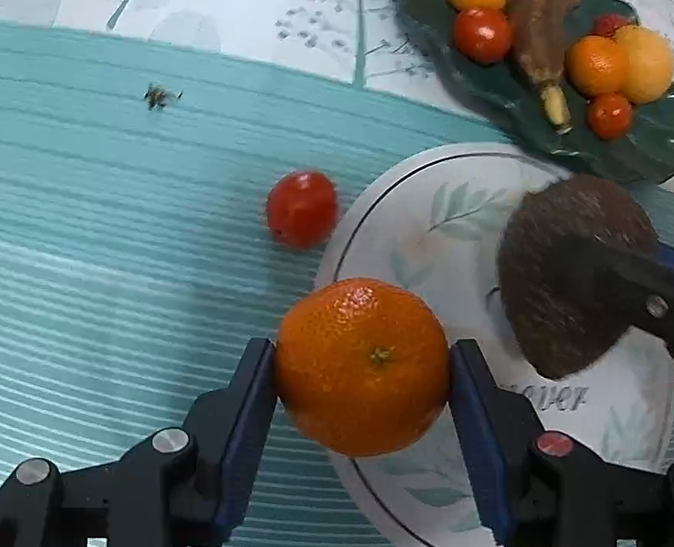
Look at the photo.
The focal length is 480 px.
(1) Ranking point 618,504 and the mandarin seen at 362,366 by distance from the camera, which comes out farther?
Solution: mandarin seen at 362,366
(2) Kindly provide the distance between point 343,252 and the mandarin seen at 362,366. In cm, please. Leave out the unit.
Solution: 8.4
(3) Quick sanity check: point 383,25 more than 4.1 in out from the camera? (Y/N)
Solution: Y
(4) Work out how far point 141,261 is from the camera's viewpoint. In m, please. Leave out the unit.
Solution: 0.162
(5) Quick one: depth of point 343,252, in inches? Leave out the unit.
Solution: 7.3
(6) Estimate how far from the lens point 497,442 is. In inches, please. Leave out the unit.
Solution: 3.2
